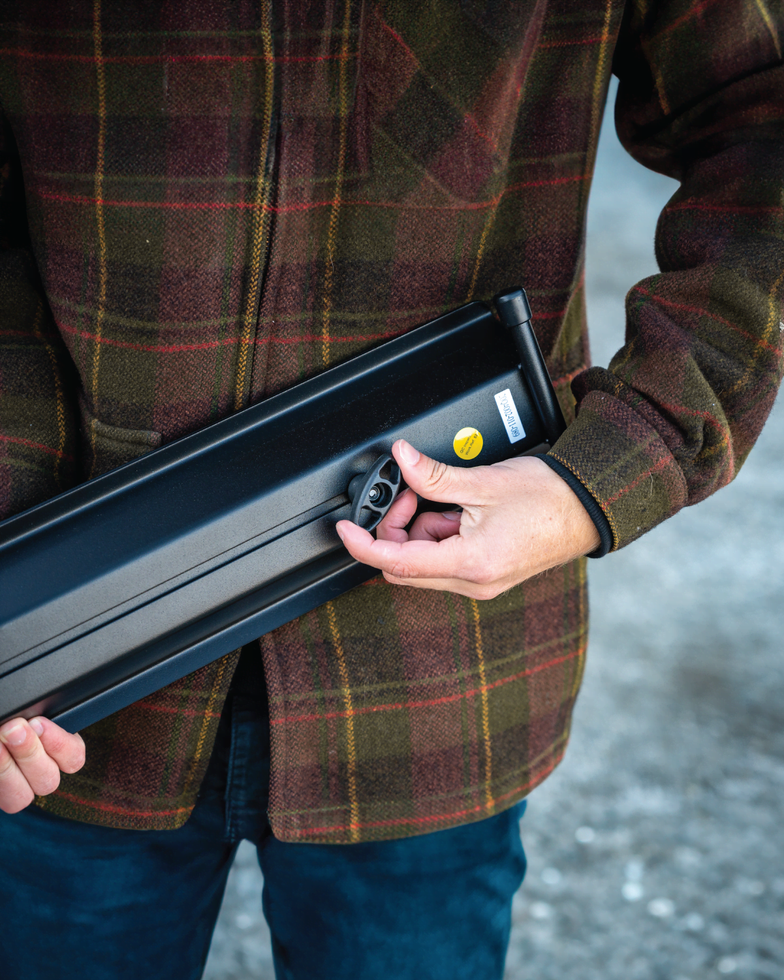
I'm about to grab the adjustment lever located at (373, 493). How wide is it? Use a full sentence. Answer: From the image, the width of the adjustment lever located at (373, 493) is estimated at 3.3 cm.
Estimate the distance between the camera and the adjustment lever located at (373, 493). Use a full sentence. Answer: The adjustment lever located at (373, 493) has a depth from the camera of 79.1 cm.
